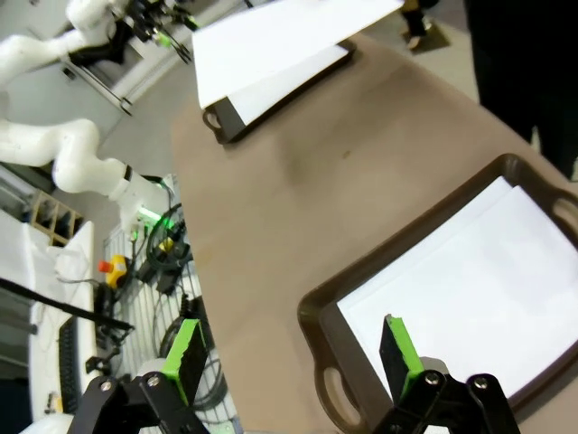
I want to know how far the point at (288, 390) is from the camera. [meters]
0.412 m.

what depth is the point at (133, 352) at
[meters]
0.814 m.

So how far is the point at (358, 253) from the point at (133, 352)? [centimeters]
73.0 cm.

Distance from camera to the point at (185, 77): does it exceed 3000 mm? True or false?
True.

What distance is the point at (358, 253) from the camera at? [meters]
0.452 m.

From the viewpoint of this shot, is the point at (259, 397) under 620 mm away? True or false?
True.

